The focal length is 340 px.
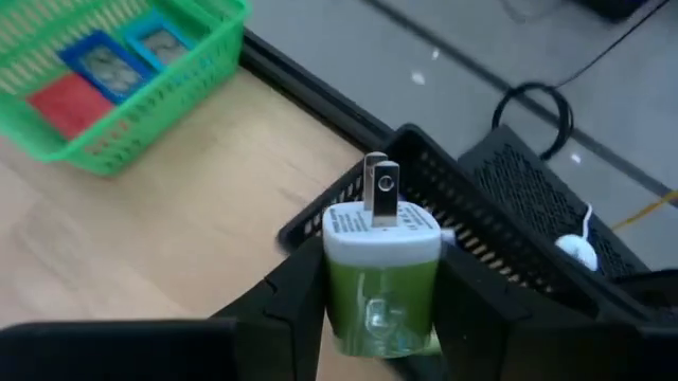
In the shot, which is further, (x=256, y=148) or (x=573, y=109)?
(x=573, y=109)

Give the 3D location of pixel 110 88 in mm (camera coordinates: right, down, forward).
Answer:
(-157, -72, 234)

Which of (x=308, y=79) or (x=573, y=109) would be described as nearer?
(x=308, y=79)

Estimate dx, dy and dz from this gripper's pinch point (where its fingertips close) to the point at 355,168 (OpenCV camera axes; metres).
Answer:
(-0.002, -0.033, 0.087)

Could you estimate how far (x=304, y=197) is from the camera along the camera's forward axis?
239 mm

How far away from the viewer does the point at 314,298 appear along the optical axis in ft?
0.260

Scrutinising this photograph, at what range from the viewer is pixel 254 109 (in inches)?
10.21

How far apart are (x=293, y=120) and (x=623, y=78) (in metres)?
1.926

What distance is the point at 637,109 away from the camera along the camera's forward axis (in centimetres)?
150.2

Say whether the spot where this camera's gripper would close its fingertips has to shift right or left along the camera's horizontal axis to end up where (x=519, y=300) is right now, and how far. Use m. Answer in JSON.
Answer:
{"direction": "right", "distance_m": 0.025}

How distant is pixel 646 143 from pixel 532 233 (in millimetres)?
1717

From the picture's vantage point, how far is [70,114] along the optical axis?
0.225 metres

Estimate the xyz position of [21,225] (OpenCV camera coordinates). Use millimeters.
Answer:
(-191, 19, 205)

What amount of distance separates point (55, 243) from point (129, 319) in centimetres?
6.4

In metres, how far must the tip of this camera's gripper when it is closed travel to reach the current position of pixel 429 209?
0.129

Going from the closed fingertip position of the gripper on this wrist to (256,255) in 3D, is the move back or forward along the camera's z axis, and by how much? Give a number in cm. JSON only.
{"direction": "forward", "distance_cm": 11.0}

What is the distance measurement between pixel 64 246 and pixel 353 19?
1.457 metres

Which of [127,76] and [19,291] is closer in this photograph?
[19,291]

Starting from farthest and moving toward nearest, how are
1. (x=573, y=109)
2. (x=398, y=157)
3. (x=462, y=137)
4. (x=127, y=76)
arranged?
(x=573, y=109) > (x=462, y=137) > (x=127, y=76) > (x=398, y=157)

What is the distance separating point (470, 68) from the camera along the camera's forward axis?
143.7cm

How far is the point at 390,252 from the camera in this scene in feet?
0.265

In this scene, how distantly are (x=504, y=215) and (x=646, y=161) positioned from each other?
166.3 cm

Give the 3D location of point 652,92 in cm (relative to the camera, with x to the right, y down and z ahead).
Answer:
(141.7, -46.3, 155.9)

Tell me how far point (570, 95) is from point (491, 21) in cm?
48.5

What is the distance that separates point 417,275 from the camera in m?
0.084

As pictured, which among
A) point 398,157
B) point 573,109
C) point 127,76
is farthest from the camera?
point 573,109

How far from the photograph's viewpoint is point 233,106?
10.15 inches
